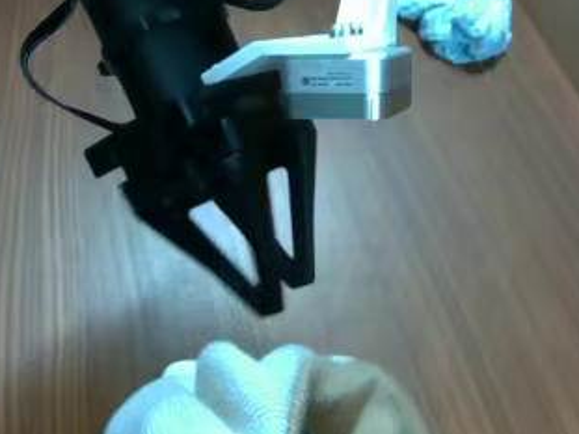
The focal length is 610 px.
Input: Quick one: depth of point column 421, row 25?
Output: 62.7 cm or so.
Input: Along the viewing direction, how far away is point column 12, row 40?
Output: About 55.7 cm.
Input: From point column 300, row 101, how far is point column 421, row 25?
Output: I'd say 44.6 cm.
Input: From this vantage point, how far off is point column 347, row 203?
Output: Approximately 51.4 cm.
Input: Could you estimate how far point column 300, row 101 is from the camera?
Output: It's 22.9 cm away.
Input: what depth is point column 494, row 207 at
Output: Close to 53.4 cm.
